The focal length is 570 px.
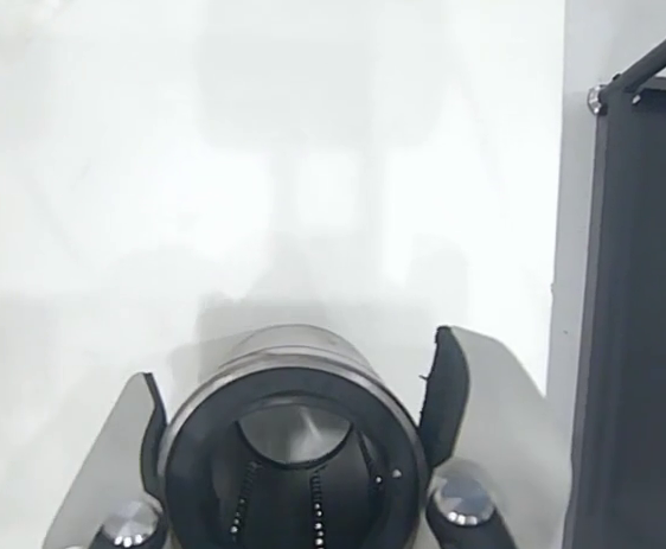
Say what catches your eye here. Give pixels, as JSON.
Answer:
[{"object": "hollow metal cylinder", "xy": [294, 498]}]

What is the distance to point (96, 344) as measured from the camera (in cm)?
16.7

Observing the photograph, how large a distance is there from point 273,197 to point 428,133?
0.049 metres

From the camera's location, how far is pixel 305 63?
172mm

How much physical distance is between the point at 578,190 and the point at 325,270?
2.564 ft

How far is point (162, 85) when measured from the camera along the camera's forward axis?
17.0 cm

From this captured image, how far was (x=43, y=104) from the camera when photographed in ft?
0.552

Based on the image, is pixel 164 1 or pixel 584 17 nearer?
pixel 164 1

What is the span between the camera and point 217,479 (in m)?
0.103

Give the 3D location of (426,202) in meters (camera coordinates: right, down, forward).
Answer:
(0.026, -0.021, 0.173)

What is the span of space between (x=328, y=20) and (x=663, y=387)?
2.618ft

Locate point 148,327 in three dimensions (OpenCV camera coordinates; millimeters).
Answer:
(-57, 16, 168)

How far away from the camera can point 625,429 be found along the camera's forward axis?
2.549ft

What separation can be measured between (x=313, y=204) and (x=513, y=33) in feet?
0.248

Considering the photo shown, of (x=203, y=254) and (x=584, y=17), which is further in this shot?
(x=584, y=17)

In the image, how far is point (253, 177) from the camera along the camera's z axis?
171 mm

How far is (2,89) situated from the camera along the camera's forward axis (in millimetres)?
168
